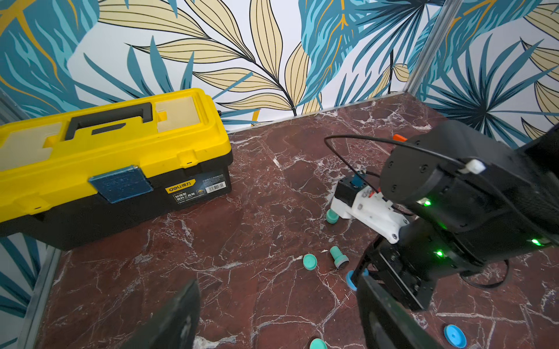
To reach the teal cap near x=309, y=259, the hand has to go right.
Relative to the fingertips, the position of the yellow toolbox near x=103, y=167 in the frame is higher.
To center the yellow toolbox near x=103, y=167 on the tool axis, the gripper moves 262 mm left and 37 mm down.
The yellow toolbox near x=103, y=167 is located 334 mm from the end effector's fingertips.
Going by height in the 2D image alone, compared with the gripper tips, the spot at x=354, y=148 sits higher.
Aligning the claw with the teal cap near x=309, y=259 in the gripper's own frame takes 58 mm right and 218 mm down.
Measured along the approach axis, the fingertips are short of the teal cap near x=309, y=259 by 201 mm.
